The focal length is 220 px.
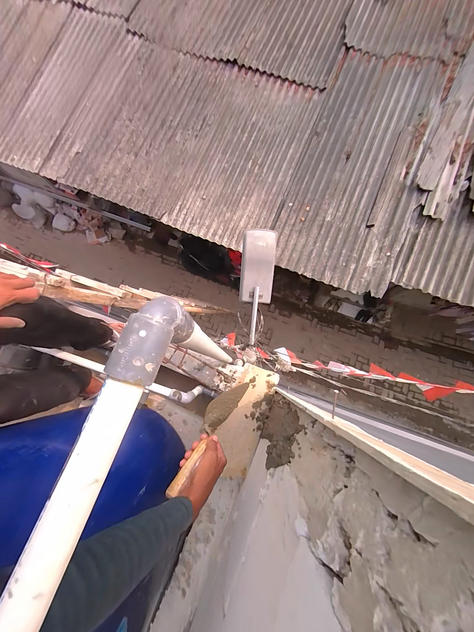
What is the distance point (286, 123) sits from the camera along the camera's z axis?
2085mm

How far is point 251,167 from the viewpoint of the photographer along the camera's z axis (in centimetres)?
198.4

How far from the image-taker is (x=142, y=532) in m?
0.33

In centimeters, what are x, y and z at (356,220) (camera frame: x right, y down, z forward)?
(96.4, -76.9, 179.1)

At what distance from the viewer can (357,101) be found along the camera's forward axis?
6.199 feet

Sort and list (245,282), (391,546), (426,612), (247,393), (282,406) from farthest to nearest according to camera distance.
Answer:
(245,282) > (247,393) > (282,406) > (391,546) > (426,612)

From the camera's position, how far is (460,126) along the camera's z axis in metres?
1.71

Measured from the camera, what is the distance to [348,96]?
187.0 cm

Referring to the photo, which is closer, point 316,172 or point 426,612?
point 426,612

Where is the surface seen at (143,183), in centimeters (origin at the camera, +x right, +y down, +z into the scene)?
(-83.5, -118.0, 198.5)

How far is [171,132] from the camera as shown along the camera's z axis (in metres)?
2.08

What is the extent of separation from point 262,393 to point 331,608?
53.0 centimetres

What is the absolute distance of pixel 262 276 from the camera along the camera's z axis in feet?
3.07

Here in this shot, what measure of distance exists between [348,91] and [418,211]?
47.78 inches

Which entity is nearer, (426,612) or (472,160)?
(426,612)

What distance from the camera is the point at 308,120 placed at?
199.1cm

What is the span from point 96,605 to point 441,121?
2.95 metres

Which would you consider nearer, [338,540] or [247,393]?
[338,540]

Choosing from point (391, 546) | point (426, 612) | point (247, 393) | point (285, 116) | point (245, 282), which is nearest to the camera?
point (426, 612)

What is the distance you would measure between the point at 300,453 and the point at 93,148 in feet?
9.26

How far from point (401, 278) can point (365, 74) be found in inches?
68.65

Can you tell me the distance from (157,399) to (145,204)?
1704mm

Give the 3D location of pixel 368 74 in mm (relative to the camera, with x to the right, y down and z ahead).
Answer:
(1084, -1986, 1828)
